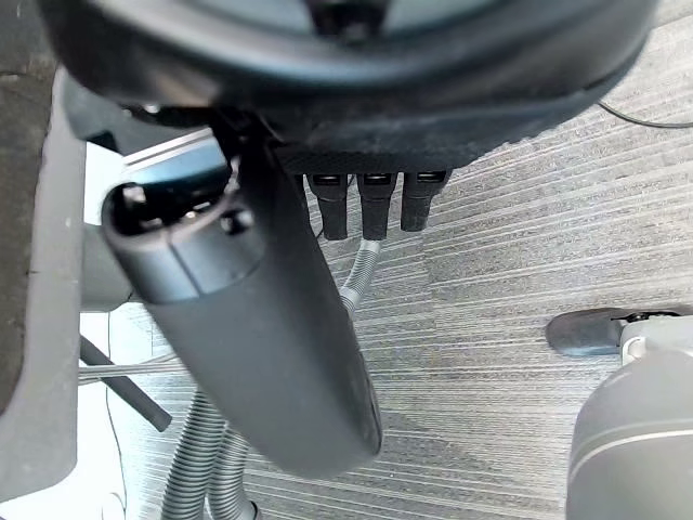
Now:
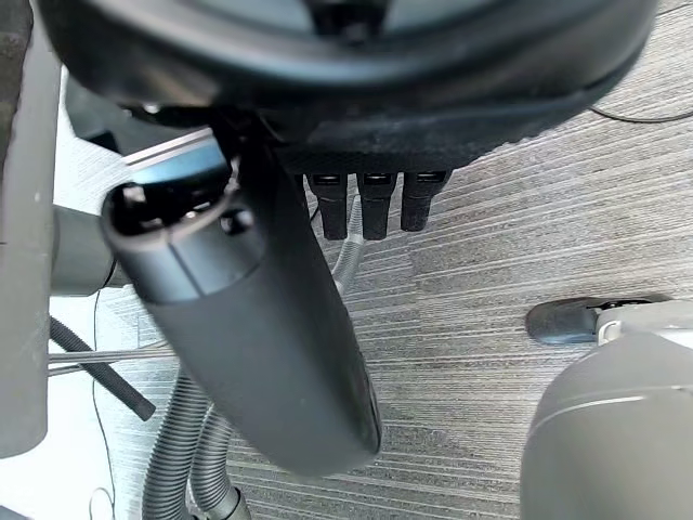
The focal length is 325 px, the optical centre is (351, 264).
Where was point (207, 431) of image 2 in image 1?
[224, 445]
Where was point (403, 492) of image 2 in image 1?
[418, 505]
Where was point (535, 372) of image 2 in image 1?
[556, 384]
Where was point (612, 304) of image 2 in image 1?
[638, 316]
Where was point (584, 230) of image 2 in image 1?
[607, 238]
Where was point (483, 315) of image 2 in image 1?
[502, 325]
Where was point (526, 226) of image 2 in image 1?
[547, 234]
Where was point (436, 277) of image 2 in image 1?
[453, 286]
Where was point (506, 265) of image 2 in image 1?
[525, 274]
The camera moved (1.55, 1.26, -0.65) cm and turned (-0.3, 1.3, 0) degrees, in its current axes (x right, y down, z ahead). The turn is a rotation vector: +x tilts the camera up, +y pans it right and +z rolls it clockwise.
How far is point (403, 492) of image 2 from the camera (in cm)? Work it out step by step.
Same point in image 1: (418, 505)
Lens distortion: small
Corrected for the turn = (418, 505) rotated by (0.3, -1.3, 0) degrees = (410, 501)
Parallax in y = 501 - 492 = 9 px, too small to triangulate
Depth by eye ≈ 64.8 cm
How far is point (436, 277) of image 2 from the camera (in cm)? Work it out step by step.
Same point in image 1: (453, 286)
Lens distortion: small
Corrected for the turn = (453, 286) rotated by (0.3, -1.3, 0) degrees = (445, 284)
Parallax in x = 445 - 436 = 9 px, too small to triangulate
Depth by eye ≈ 65.4 cm
